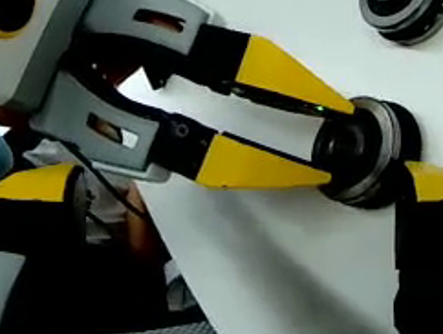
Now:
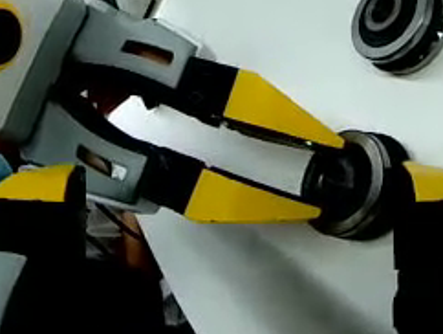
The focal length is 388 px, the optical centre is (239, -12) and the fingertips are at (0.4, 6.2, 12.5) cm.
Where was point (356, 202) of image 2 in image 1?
[366, 168]
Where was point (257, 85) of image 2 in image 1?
[269, 50]
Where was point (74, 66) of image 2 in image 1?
[85, 35]
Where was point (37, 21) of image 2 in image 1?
out of view
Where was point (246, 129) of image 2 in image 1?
[257, 95]
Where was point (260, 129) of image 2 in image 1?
[272, 94]
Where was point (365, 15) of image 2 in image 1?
out of view
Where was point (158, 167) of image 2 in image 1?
[169, 134]
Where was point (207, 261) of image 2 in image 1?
[216, 234]
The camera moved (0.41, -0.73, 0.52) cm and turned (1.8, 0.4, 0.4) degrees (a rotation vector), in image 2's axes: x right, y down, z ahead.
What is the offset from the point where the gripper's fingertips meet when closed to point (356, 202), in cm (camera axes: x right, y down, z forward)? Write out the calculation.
In image 1: (366, 168)
Lens distortion: too large to triangulate
Depth by eye ≈ 11.4 cm
Right of the camera ≈ 4.0 cm
Down from the camera ≈ 7.3 cm
Offset = (right, down, depth) − fingertips = (4.0, 7.3, 11.4) − (0.4, 6.2, 12.5) = (3.6, 1.1, -1.1) cm
Is that point where the fingertips would close? maybe
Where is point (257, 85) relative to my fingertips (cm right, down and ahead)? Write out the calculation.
In image 1: (269, 50)
Lens distortion: small
Without the rotation = (269, 50) rotated by (-1.8, -0.4, -0.4) degrees = (267, 62)
Parallax in y = 62 − 85 = -23 px
Pixels from centre = 62 − (-12) = 74 px
Depth = (focal length × move down − pixels from centre × move ahead) / parallax = (388 × (-0.73) − 74 × 0.52) / (-23) = (-283.24 − 38.48) / (-23) = -321.72 / (-23) = 14.0 cm
Right of the camera = (x − centre x) × depth / focal length = (257 − 239) × 14.0 / 388 = 0.6 cm
Down from the camera = (y − centre y) × depth / focal length = (85 − (-12)) × 14.0 / 388 = 3.5 cm
Offset = (right, down, depth) − fingertips = (0.6, 3.5, 14.0) − (0.4, 6.2, 12.5) = (0.2, -2.7, 1.5) cm
Is that point where the fingertips would close? no
